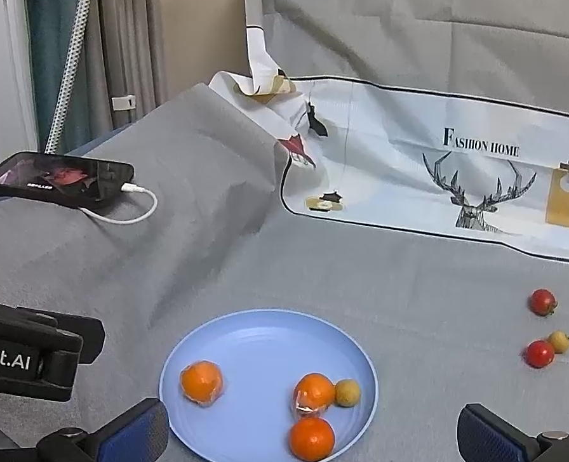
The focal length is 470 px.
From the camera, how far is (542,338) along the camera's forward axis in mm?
475

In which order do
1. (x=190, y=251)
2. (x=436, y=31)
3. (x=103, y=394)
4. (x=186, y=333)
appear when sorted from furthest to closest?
(x=436, y=31), (x=190, y=251), (x=186, y=333), (x=103, y=394)

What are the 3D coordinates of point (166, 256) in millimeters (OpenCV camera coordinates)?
(-122, 24, 482)

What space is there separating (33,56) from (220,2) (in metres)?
0.440

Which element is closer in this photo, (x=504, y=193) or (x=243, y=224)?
(x=243, y=224)

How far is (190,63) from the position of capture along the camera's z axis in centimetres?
110.6

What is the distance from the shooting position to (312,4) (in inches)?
29.15

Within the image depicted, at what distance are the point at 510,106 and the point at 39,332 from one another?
28.09 inches

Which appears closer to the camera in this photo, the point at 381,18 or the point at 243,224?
the point at 243,224

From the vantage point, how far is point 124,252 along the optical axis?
0.439m

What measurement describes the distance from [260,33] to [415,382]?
51.5cm

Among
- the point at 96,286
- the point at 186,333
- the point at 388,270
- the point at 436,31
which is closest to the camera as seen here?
the point at 96,286

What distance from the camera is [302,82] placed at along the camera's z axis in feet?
2.500

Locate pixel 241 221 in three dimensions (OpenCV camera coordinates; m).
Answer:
(-0.055, -0.012, 0.606)

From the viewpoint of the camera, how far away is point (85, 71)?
91.1 cm

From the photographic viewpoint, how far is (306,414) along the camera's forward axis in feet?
1.246

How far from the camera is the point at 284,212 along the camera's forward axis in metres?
0.708

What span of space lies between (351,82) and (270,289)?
382 mm

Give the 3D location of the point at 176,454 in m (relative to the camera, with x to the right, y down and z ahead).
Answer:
(-0.092, 0.182, 0.356)

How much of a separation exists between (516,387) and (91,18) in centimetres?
93.4

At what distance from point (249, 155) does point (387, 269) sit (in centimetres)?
22.9

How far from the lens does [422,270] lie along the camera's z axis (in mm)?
593

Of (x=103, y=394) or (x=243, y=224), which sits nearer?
(x=103, y=394)
